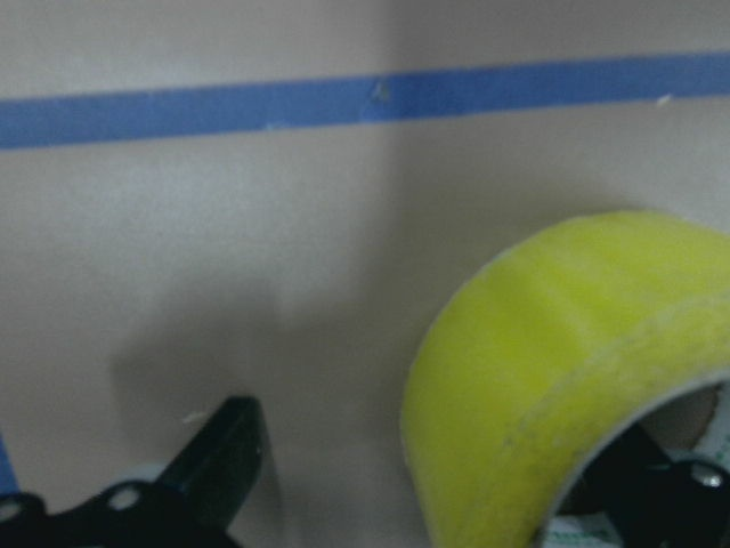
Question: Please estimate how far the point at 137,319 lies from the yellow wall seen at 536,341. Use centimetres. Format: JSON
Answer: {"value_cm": 8.8}

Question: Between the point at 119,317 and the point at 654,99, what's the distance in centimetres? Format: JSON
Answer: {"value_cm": 13.3}

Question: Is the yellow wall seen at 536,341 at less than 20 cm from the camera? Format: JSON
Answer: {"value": true}

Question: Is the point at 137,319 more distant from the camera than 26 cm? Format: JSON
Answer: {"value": false}

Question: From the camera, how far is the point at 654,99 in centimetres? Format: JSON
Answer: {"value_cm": 12.2}

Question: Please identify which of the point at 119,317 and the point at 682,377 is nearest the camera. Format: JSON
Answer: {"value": "point at 682,377"}

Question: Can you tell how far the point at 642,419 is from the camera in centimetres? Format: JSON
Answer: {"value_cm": 15.2}

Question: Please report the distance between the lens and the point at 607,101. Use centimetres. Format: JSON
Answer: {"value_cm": 12.1}

